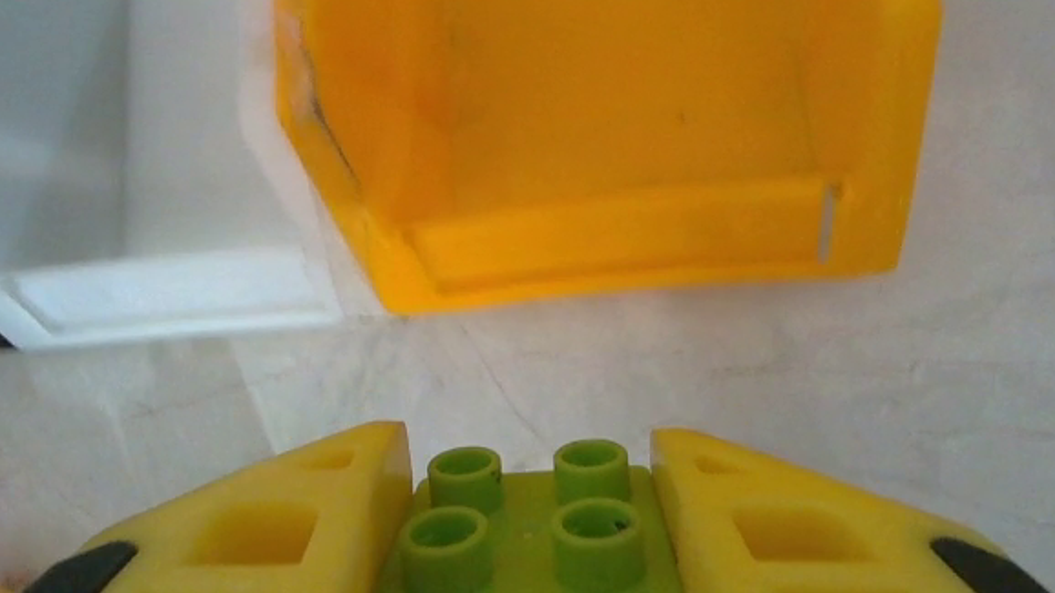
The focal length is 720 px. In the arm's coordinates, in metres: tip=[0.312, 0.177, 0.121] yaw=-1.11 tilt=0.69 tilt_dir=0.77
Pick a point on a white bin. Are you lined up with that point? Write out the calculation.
White bin: pixel (52, 119)
Where the gripper would land if lowered vertically: (528, 464)
Gap right in the image ≈ -0.170 m
Gap up in the image ≈ 0.084 m
Image right, in the arm's axes = (cos(yaw), sin(yaw)) = (cos(-1.11), sin(-1.11)) = (0.445, -0.896)
Image up, in the arm's axes = (-sin(yaw), cos(yaw)) = (0.896, 0.445)
Move = gap right × image right + gap up × image up = -0.170 × (0.445, -0.896) + 0.084 × (0.896, 0.445) = (0.000, 0.190) m
New position = tip + move = (0.312, 0.177) + (0.000, 0.190) = (0.312, 0.367) m
Distance to move = √(0.000² + 0.190²) = 0.190 m
Lined up (within 0.02 m)? 0.190 ≥ 0.02, so no
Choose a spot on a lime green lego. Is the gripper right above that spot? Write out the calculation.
Lime green lego: pixel (535, 553)
Where the gripper would land if lowered vertically: (528, 464)
Gap right in the image ≈ 0.006 m
Gap up in the image ≈ -0.004 m
Image right, in the arm's axes = (cos(yaw), sin(yaw)) = (cos(-1.11), sin(-1.11)) = (0.445, -0.896)
Image up, in the arm's axes = (-sin(yaw), cos(yaw)) = (0.896, 0.445)
Move = gap right × image right + gap up × image up = 0.006 × (0.445, -0.896) + (-0.004) × (0.896, 0.445) = (-0.001, -0.007) m
New position = tip + move = (0.312, 0.177) + (-0.001, -0.007) = (0.311, 0.170) m
Distance to move = √((-0.001)² + (-0.007)²) = 0.007 m
Lined up (within 0.02 m)? 0.007 < 0.02, so yes
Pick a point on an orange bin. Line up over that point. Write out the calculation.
Orange bin: pixel (599, 28)
Where the gripper would land if lowered vertically: (528, 464)
Gap right in the image ≈ -0.003 m
Gap up in the image ≈ 0.103 m
Image right, in the arm's axes = (cos(yaw), sin(yaw)) = (cos(-1.11), sin(-1.11)) = (0.445, -0.896)
Image up, in the arm's axes = (-sin(yaw), cos(yaw)) = (0.896, 0.445)
Move = gap right × image right + gap up × image up = -0.003 × (0.445, -0.896) + 0.103 × (0.896, 0.445) = (0.091, 0.049) m
New position = tip + move = (0.312, 0.177) + (0.091, 0.049) = (0.403, 0.226) m
Distance to move = √(0.091² + 0.049²) = 0.103 m
Lined up before the move (within 0.02 m)? 0.103 ≥ 0.02, so no
